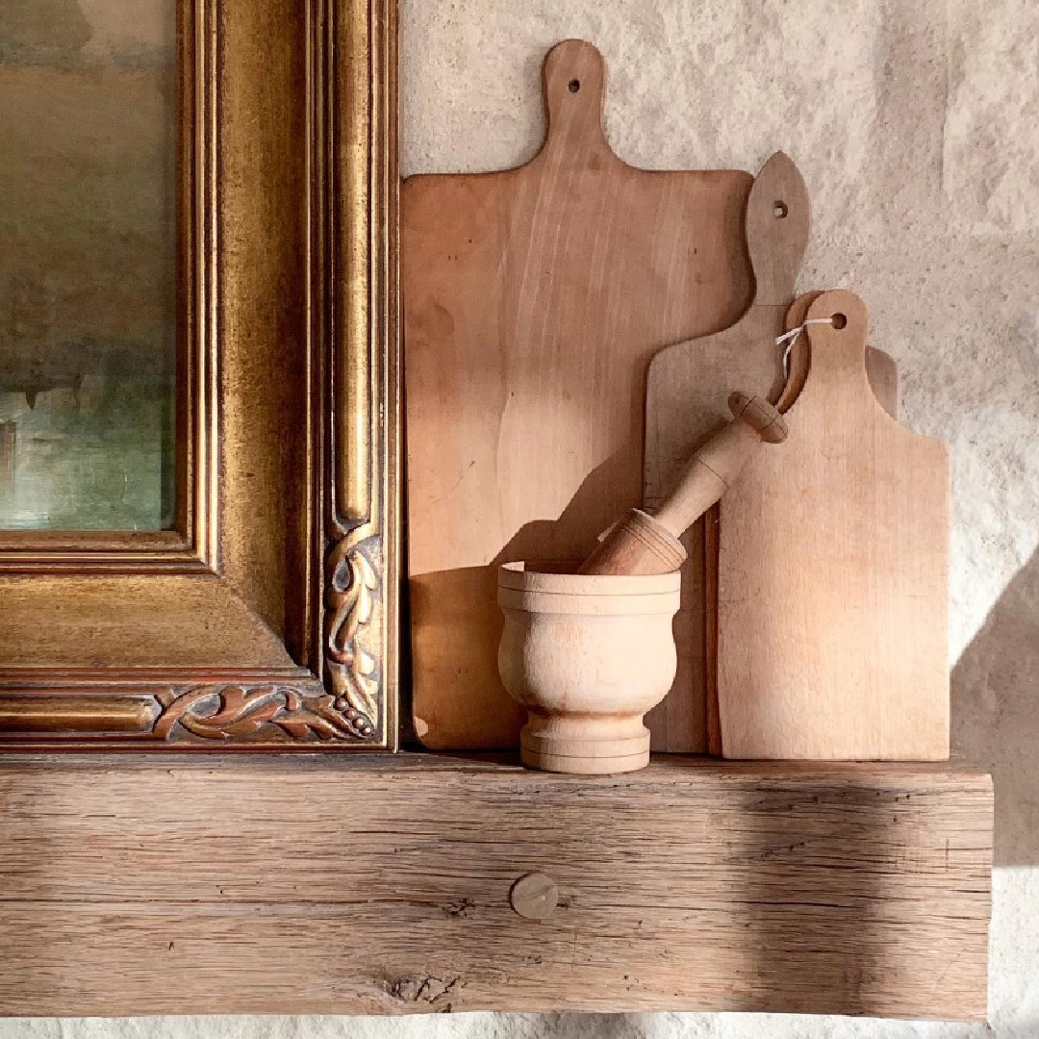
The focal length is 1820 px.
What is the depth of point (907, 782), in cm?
105.1
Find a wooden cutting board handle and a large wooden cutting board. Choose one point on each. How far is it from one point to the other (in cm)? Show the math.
Wooden cutting board handle: pixel (574, 107), depth ≈ 112.7 cm
Large wooden cutting board: pixel (536, 367), depth ≈ 112.8 cm
Offset across the image ≈ 16.3 cm
Depth offset = 112.8 - 112.7 = 0.1 cm
Straight-line distance = √(offset across the image² + depth offset²) = √(16.3² + 0.1²) = 16.3 cm
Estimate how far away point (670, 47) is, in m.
1.13
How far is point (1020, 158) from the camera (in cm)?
113.2
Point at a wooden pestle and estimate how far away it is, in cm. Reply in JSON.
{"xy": [688, 495], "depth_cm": 107.0}
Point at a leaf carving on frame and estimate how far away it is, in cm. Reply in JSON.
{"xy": [259, 714], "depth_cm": 110.7}
